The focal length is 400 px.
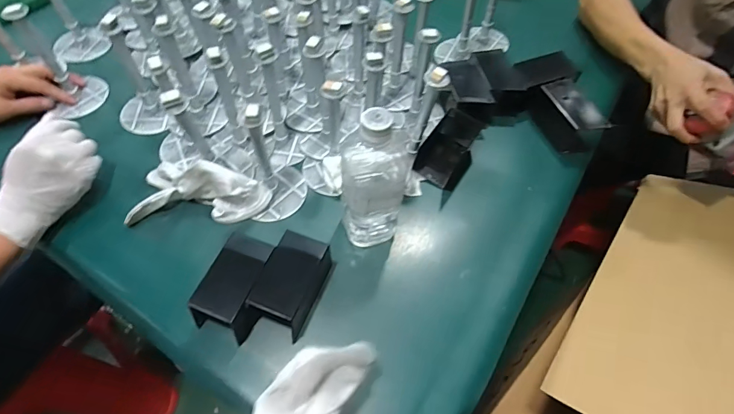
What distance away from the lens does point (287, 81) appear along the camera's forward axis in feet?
2.19

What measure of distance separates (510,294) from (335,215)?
24.4 cm

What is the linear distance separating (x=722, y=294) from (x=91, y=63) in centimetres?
106.0

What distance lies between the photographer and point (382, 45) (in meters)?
0.53

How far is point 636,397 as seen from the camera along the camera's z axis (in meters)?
0.51

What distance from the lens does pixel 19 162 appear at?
0.47 meters

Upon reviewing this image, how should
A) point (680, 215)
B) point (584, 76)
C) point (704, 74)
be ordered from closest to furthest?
point (704, 74) → point (680, 215) → point (584, 76)

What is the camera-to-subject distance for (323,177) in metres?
0.57

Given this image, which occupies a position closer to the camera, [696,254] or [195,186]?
[195,186]

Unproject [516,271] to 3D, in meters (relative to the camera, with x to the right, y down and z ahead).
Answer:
(0.191, 0.082, 0.511)

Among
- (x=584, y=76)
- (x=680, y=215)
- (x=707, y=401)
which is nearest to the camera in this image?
(x=707, y=401)

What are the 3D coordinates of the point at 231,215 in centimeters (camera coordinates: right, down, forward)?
(-17.8, 1.1, 52.6)

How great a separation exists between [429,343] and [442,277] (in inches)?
3.30

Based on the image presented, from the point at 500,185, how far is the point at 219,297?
407 mm

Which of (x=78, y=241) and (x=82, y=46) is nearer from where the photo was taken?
(x=78, y=241)

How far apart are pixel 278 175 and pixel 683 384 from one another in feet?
1.94

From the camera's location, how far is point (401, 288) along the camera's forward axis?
0.49 m

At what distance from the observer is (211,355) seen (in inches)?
17.39

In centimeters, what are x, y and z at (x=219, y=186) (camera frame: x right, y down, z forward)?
(-18.7, -2.6, 50.8)

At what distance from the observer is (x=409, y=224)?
0.54 metres

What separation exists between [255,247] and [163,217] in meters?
0.17

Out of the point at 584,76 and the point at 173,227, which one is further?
the point at 584,76

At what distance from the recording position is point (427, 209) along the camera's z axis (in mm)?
553
